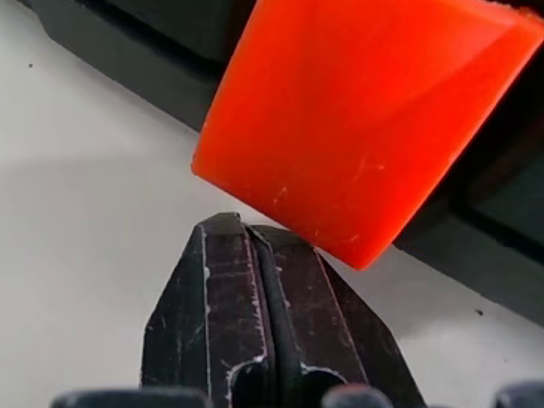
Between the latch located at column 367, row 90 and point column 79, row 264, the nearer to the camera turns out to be the latch located at column 367, row 90.
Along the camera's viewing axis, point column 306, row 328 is 6.8 cm out.
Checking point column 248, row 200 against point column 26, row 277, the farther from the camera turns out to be point column 26, row 277.
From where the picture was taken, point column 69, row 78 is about 11.8 cm away.
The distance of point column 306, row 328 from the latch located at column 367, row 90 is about 2.7 cm.
